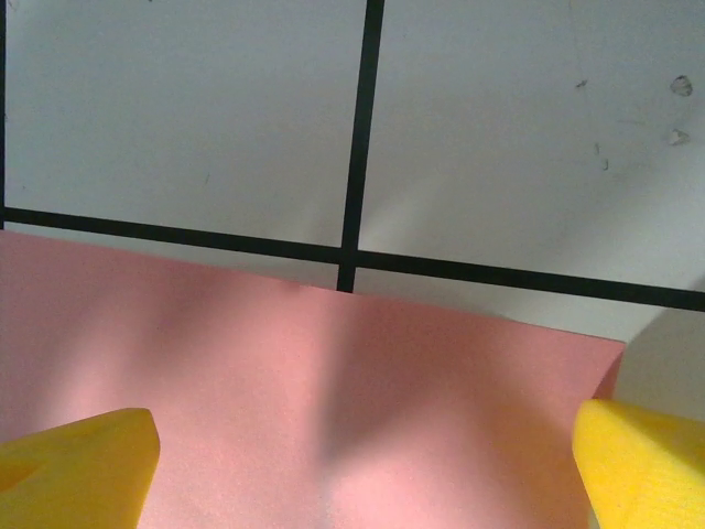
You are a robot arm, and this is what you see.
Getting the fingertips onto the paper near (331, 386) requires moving 7 millimeters left, 1 millimeter up and 12 millimeters forward.
